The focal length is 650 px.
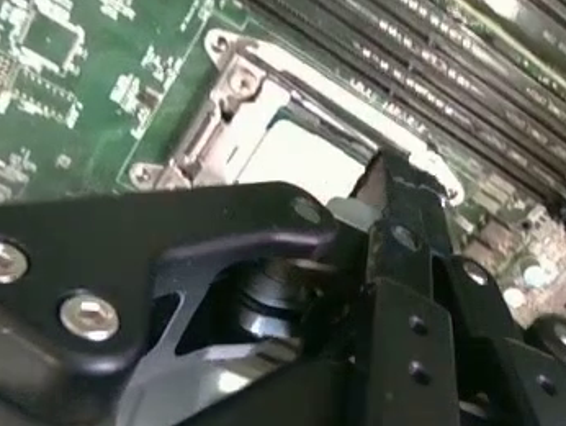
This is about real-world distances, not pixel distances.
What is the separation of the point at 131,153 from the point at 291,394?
0.553 ft

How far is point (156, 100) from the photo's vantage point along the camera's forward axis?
0.729 ft

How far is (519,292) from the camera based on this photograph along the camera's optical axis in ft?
0.784

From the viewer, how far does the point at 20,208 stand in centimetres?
8.2

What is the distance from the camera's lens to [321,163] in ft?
0.719

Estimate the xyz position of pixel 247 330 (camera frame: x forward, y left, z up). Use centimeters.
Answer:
(10.6, 0.5, -1.9)

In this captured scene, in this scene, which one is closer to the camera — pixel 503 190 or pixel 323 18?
pixel 323 18

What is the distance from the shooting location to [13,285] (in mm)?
71

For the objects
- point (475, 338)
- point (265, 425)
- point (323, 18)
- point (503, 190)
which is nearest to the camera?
point (265, 425)

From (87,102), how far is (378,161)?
4.66 inches

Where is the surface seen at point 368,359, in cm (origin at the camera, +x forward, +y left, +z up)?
(7.9, -1.1, -1.8)

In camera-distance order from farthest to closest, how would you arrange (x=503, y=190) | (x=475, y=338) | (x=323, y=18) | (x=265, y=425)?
1. (x=503, y=190)
2. (x=323, y=18)
3. (x=475, y=338)
4. (x=265, y=425)

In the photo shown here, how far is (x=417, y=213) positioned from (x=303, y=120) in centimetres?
9.0

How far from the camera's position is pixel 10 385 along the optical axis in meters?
0.069

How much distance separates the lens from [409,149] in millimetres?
220

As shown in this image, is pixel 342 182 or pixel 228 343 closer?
pixel 228 343

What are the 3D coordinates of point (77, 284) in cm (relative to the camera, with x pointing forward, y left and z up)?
(7.5, 2.3, -0.8)

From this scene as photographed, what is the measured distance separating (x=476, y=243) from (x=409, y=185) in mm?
102

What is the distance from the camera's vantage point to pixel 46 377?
6.7 cm

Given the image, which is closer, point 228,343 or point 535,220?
point 228,343

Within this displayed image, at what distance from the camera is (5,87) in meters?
0.225

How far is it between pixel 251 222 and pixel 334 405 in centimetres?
3.3

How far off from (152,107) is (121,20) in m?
0.029
